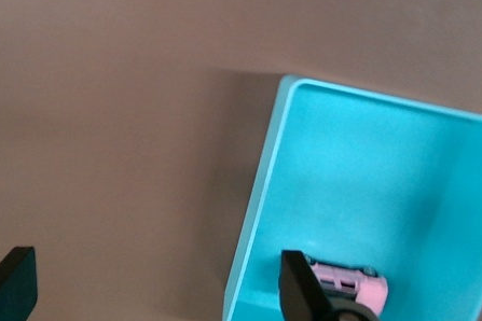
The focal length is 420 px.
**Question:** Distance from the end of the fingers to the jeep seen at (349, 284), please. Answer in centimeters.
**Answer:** approximately 40.6 cm

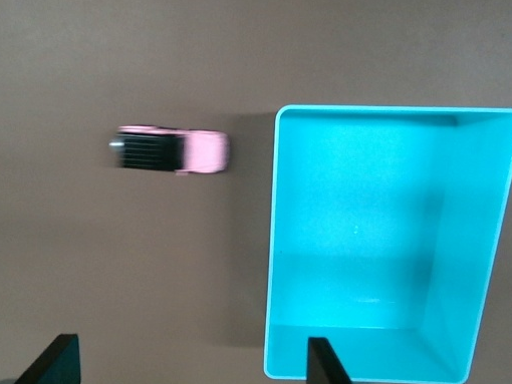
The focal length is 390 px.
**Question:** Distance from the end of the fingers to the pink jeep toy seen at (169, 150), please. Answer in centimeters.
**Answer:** approximately 30.9 cm

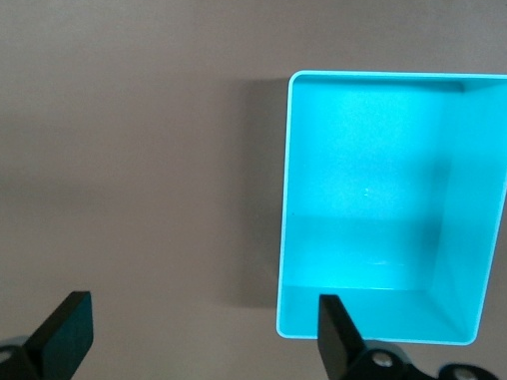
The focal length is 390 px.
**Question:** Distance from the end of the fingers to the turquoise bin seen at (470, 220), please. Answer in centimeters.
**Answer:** approximately 40.4 cm

